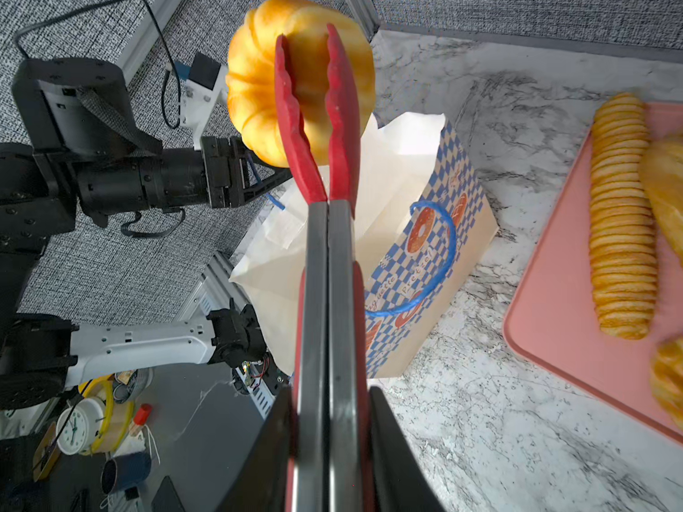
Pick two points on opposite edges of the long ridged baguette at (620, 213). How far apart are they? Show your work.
True size ≈ 30.9 cm
Endpoints: (614, 96), (627, 338)
Size in pixels = √((627 − 614)² + (338 − 96)²) = 242 px
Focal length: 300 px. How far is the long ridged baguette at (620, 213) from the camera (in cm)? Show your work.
Depth = focal length × true size ÷ size in pixels = 300 × 30.9 ÷ 242 = 38.3 cm
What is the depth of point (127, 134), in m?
0.254
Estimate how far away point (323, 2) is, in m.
0.751
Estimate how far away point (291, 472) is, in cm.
7.4
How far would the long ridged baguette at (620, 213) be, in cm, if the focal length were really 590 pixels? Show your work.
Depth = focal length × true size ÷ size in pixels = 590 × 30.9 ÷ 242 = 75.3 cm
